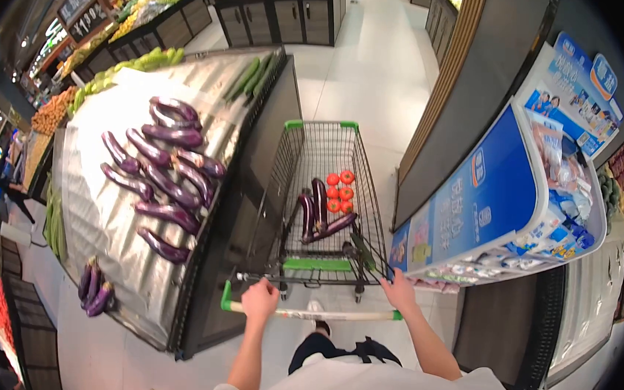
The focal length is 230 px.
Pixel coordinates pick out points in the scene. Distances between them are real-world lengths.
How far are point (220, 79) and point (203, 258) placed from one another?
791mm

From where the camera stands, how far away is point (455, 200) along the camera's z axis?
661mm

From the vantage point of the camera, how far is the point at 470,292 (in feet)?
3.89

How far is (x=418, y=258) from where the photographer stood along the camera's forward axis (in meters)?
0.91

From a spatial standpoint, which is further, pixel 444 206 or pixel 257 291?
pixel 444 206

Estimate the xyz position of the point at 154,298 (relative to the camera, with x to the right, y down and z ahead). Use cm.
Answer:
(-51.9, 33.9, 55.9)

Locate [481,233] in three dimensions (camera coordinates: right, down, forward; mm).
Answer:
(458, 98, 479)

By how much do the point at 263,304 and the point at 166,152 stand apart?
639 millimetres

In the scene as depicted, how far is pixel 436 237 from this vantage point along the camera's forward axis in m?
0.77

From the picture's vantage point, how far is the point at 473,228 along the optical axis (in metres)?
0.52

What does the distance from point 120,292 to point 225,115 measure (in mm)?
862

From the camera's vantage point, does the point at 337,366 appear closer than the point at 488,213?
Yes

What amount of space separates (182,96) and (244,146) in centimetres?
38.2

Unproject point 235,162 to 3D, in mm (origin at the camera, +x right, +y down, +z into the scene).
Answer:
(-289, -124, 826)

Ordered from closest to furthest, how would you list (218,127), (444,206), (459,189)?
(459,189), (444,206), (218,127)

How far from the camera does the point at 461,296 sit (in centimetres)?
123.9

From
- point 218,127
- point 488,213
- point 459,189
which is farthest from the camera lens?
point 218,127

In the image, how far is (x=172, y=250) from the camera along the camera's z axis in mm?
617

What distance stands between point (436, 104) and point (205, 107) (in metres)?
1.05

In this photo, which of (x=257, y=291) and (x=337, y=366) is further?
(x=257, y=291)

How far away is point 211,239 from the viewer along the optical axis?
762 millimetres

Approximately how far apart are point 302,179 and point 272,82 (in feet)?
1.80

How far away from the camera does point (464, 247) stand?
0.56 metres
